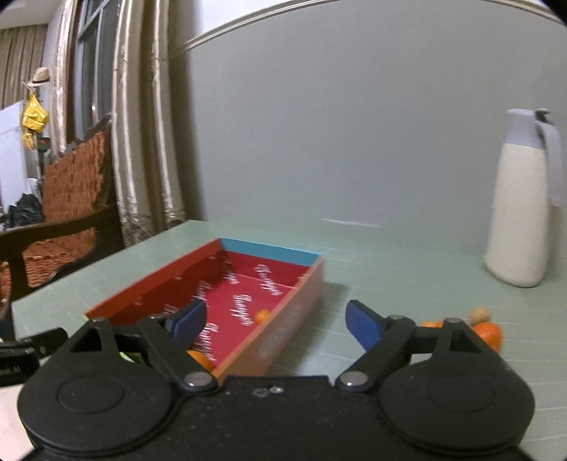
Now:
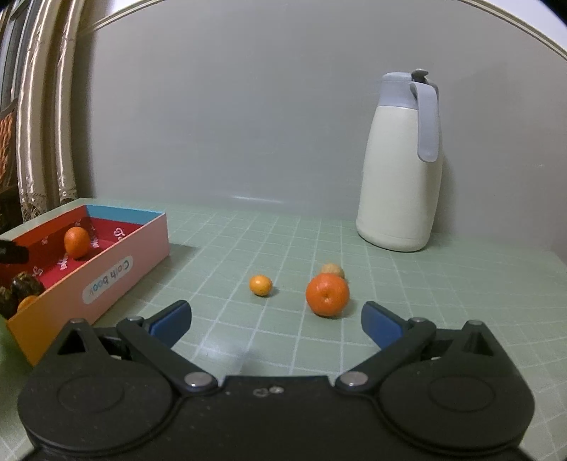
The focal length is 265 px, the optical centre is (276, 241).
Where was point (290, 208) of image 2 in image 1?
[419, 240]
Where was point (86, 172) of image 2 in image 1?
[195, 194]
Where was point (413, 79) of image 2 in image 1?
[536, 117]
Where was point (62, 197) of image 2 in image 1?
[170, 218]
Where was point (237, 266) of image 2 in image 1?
[394, 309]
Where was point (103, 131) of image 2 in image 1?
[213, 153]
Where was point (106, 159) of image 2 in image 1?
[219, 182]
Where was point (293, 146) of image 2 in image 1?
[423, 178]
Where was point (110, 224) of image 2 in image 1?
[249, 259]
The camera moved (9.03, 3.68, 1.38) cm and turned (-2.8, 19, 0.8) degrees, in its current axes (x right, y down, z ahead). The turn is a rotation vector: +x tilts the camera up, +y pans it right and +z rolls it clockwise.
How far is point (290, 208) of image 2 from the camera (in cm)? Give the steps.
Same point in image 1: (419, 240)
Lens distortion: too large to triangulate
Estimated depth ≈ 53.5 cm
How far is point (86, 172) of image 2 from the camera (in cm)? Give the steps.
Same point in image 1: (195, 194)
Lens distortion: too large to triangulate
Estimated depth ≈ 63.8 cm
